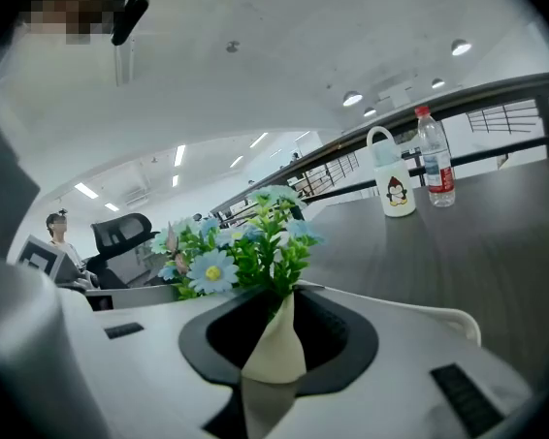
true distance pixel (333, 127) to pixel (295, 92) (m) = 2.1
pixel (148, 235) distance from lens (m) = 0.7
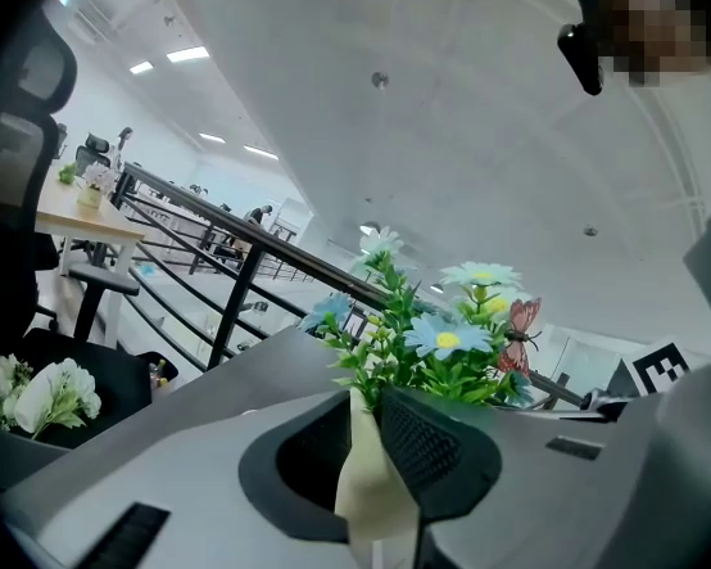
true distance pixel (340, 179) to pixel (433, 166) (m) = 2.1
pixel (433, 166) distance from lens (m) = 3.0
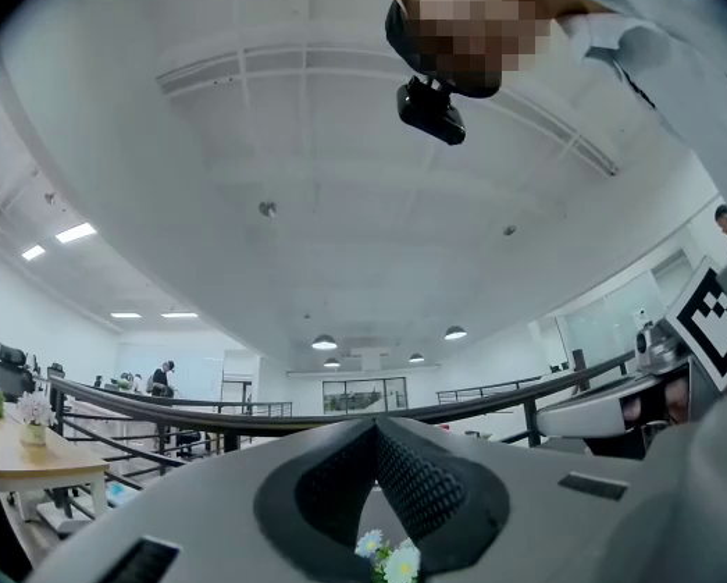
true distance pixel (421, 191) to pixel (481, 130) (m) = 1.1
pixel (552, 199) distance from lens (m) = 2.6
